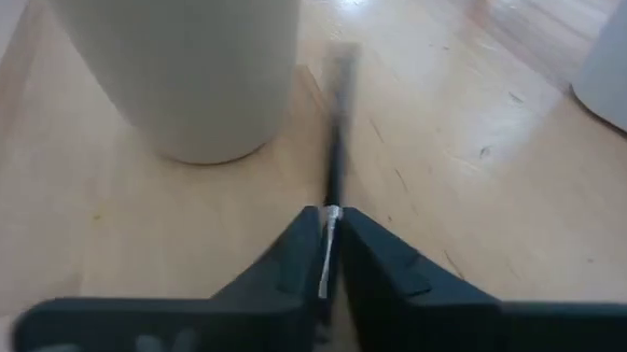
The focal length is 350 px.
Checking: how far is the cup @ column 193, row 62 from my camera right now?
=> 8.1 centimetres, roughly.
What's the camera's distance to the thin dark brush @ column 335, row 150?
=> It's roughly 11.8 centimetres from the lens.
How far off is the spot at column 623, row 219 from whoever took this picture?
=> 10.7 centimetres or so.
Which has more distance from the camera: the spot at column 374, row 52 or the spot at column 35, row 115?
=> The farther one is the spot at column 374, row 52.
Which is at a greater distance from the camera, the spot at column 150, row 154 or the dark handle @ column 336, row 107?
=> Looks like the dark handle @ column 336, row 107.
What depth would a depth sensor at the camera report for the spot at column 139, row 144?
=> Roughly 11.5 centimetres from the viewpoint.
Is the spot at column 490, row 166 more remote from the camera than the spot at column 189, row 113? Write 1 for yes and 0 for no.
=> 1
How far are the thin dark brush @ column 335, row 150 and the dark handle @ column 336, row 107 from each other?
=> It's about 2.3 centimetres.
